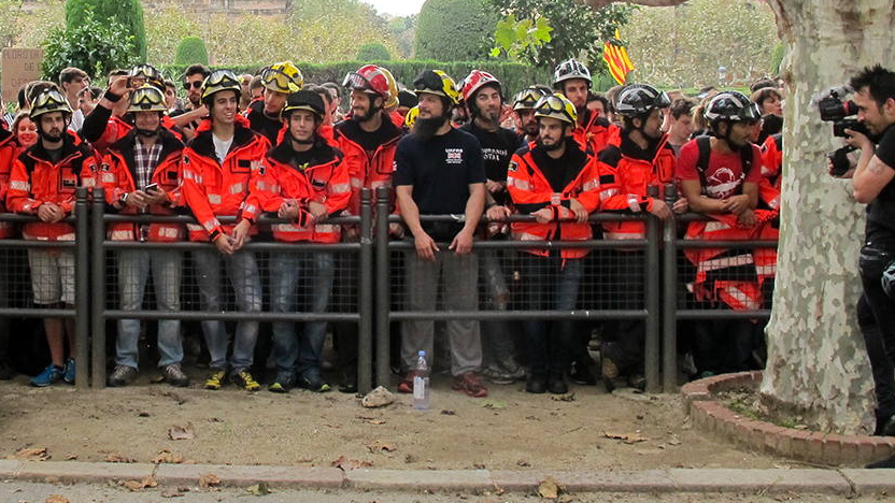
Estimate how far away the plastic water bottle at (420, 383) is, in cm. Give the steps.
Opposite edges: (421, 350), (421, 410)
Actual size: about 36.3 cm
Size in the image = 410 - 350 = 60 px
Focal length: about 1130 px
Distance = focal length * actual size / size in the image = 1130 * 36.3 / 60 = 683.6 cm
